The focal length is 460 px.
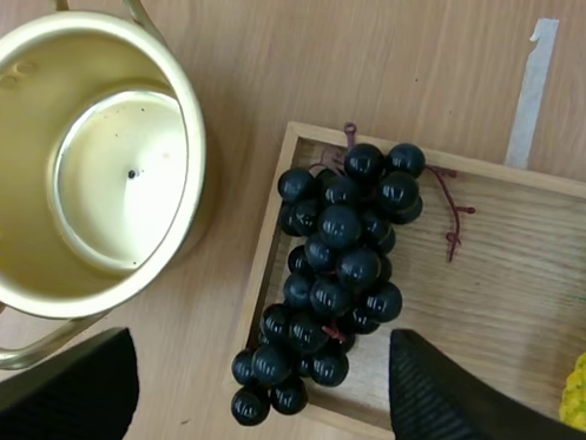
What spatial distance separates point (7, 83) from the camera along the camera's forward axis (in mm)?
275

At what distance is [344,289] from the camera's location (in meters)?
0.219

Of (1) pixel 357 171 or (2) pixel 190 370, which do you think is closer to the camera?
(1) pixel 357 171

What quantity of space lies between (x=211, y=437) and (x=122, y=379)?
21.3cm

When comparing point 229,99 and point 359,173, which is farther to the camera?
point 229,99

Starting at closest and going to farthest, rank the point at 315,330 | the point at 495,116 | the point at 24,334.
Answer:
the point at 315,330, the point at 495,116, the point at 24,334

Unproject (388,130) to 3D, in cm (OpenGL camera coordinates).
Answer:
(5.8, 5.5, -27.6)

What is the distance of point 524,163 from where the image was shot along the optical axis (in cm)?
25.5

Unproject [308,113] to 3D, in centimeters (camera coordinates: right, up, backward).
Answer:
(1.0, 6.7, -29.0)

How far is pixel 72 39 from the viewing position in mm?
259

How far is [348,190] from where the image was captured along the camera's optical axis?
22.6cm

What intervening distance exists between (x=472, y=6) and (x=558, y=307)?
18.0 centimetres

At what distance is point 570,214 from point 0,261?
0.320 metres

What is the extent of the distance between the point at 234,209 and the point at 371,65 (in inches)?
4.96

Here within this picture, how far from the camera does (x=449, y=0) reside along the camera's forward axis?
0.270 metres

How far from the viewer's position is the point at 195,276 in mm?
305

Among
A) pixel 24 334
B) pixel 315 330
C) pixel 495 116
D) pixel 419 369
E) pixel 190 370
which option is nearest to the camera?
pixel 419 369

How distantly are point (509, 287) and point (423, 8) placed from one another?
173mm

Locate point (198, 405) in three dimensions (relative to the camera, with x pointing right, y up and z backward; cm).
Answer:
(-6.1, -12.1, -30.0)

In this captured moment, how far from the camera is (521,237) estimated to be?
0.245 metres

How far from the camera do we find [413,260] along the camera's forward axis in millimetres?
260

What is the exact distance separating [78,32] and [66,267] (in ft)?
0.476

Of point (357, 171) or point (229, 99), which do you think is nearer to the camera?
point (357, 171)
